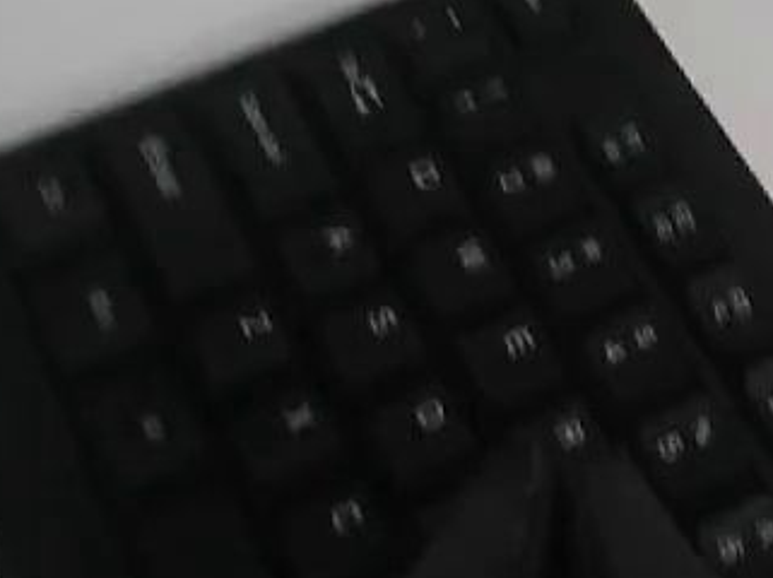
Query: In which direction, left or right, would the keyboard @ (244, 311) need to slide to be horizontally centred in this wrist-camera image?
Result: Right
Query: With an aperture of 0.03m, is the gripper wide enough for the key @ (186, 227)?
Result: Yep
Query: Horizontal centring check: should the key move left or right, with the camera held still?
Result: Right
